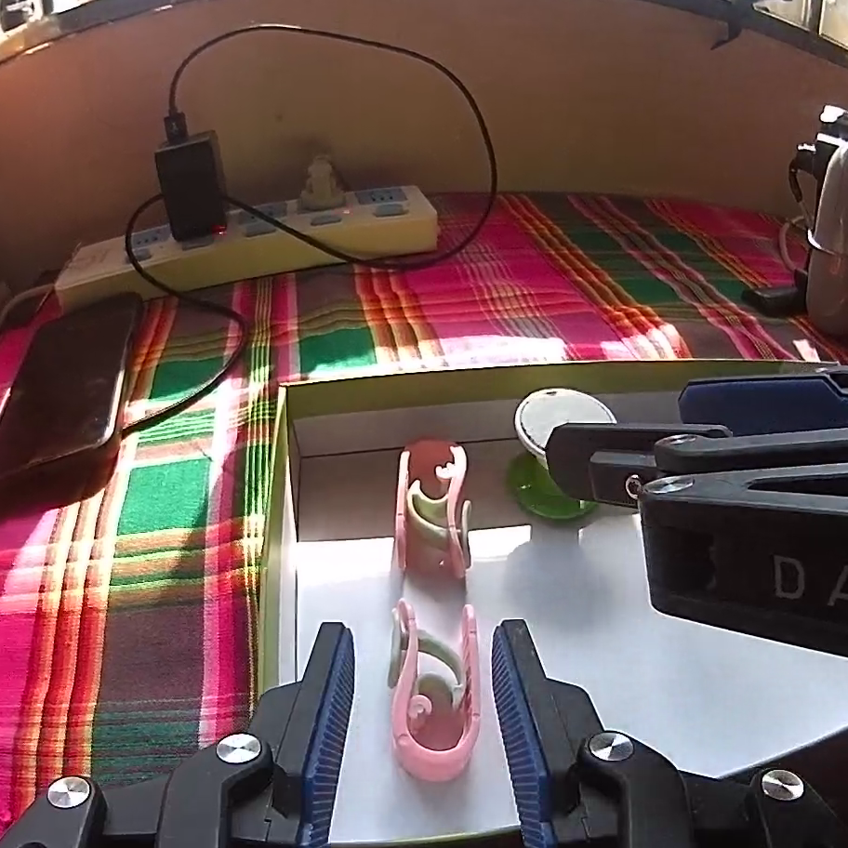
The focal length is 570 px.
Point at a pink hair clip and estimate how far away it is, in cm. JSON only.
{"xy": [432, 521], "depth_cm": 17.6}
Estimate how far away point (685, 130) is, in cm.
40.6
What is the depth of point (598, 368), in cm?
19.9
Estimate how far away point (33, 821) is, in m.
0.055
